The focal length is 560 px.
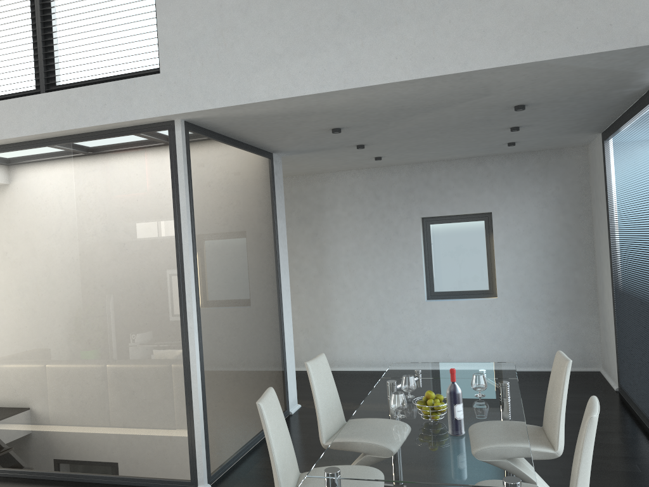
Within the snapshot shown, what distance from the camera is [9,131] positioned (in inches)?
171

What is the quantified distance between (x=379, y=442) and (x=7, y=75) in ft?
13.3

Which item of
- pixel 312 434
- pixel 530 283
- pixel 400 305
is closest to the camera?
pixel 312 434

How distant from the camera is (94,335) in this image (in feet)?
14.2

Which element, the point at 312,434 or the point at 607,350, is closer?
the point at 312,434

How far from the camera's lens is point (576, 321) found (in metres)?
6.81

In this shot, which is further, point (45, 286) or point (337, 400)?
point (45, 286)

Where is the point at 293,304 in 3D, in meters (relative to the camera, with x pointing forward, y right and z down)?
(7.84, -0.44, 0.85)

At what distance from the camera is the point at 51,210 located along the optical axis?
4427 millimetres

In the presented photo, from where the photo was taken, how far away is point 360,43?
11.6ft

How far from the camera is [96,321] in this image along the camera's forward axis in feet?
14.2

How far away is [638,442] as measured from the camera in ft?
14.6

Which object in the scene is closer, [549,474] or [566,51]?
[566,51]

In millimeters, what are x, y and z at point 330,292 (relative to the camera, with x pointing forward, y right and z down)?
(7685, 82, 672)

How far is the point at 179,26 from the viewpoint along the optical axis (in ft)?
12.8

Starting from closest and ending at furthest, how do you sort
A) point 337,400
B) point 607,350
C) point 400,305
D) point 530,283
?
point 337,400 < point 607,350 < point 530,283 < point 400,305

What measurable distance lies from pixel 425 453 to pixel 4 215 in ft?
12.6

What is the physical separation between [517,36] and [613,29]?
0.51 metres

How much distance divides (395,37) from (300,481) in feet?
8.71

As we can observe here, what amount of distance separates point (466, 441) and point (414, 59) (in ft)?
7.24

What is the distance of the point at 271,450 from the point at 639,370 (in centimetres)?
372

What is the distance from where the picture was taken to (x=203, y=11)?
3850 mm

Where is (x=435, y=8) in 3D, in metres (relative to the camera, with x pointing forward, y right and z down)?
(3.41, 0.67, -1.42)
